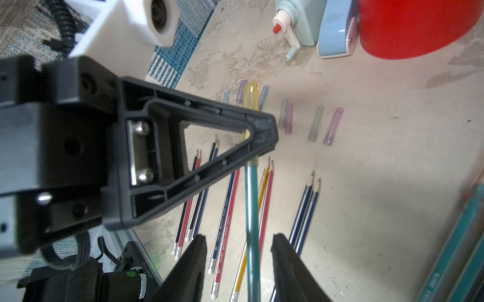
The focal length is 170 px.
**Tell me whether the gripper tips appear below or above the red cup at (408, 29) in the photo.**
below

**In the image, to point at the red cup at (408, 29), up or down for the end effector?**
up

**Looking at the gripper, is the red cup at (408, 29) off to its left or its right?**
right

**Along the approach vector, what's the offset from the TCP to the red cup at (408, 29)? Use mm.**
151 millimeters

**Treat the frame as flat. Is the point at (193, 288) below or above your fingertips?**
below

